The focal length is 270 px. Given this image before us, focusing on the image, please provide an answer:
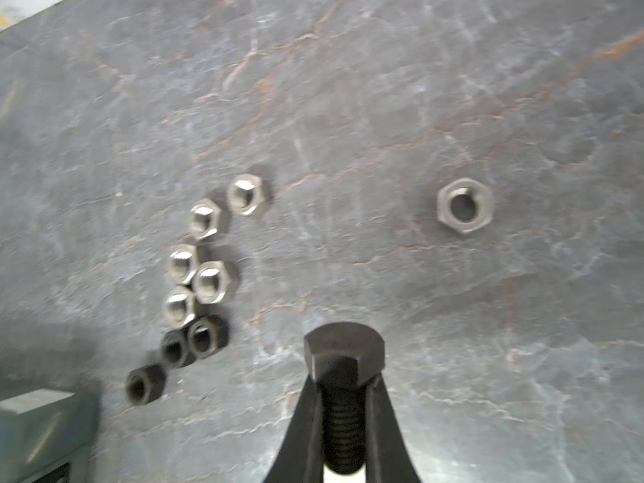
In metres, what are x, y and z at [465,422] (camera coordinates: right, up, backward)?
(0.069, -0.081, -0.128)

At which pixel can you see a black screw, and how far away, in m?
(344, 355), 0.080 m

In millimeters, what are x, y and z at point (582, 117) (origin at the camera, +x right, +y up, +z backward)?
(124, 55, -119)

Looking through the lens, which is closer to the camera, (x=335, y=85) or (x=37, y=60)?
(x=335, y=85)

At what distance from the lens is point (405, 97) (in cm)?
15.0

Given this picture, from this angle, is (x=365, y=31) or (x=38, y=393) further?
(x=38, y=393)

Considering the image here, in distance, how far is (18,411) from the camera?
7.21 inches

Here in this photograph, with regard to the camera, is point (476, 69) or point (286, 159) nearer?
point (476, 69)

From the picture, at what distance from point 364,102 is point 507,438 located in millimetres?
177

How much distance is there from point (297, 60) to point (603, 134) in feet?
0.567

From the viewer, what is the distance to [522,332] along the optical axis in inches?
4.80

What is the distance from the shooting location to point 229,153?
0.192 metres

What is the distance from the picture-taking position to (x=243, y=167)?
18.7 cm

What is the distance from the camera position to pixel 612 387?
10.9 cm

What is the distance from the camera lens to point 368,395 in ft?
0.257

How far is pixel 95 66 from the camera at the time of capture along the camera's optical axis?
25.4 cm

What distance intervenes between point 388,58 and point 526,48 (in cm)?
7.1

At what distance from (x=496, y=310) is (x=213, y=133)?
204 millimetres
